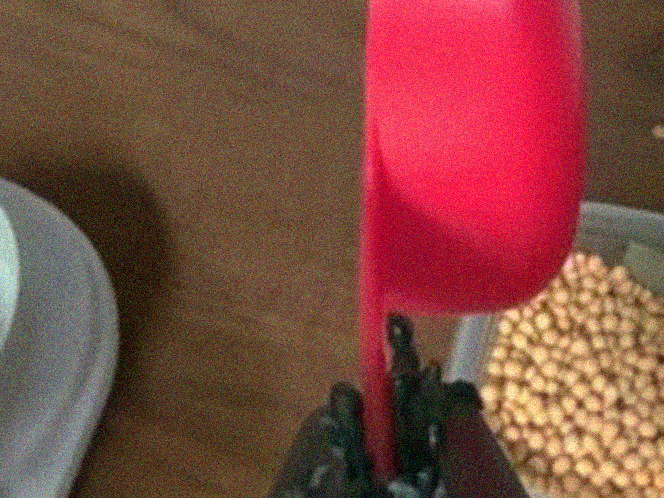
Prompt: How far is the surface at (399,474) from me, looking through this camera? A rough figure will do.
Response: About 9 centimetres.

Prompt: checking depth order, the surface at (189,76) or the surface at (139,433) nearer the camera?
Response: The surface at (139,433).

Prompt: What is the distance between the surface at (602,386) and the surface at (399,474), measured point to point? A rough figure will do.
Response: About 29 centimetres.

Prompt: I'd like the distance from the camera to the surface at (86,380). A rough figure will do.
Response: About 41 centimetres.

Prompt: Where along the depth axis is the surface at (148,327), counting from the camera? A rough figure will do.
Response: About 44 centimetres.

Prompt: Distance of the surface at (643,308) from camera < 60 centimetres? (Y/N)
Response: Y.

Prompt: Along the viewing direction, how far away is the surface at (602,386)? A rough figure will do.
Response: About 36 centimetres.

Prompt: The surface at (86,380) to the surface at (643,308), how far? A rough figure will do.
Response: About 22 centimetres.

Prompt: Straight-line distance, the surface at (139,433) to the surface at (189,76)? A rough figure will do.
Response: About 17 centimetres.

